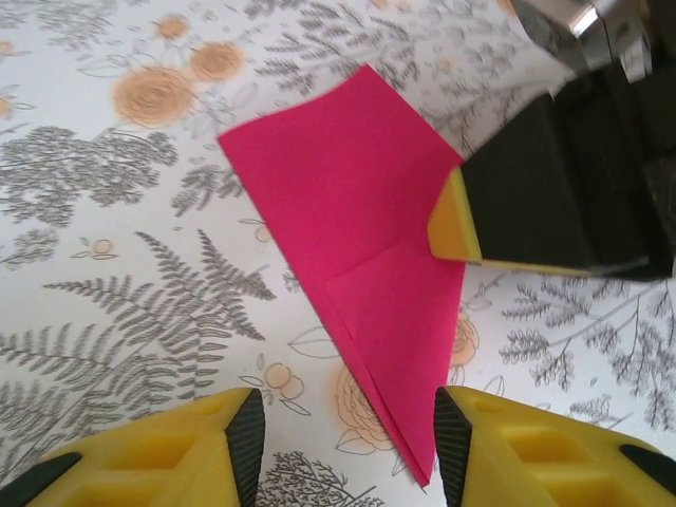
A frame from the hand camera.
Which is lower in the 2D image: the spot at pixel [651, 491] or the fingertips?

The spot at pixel [651, 491].

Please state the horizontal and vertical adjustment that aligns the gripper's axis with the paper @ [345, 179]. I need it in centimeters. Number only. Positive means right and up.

(0.0, 1.3)

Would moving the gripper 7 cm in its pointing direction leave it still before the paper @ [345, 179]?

Yes.

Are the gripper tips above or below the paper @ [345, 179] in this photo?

Below.

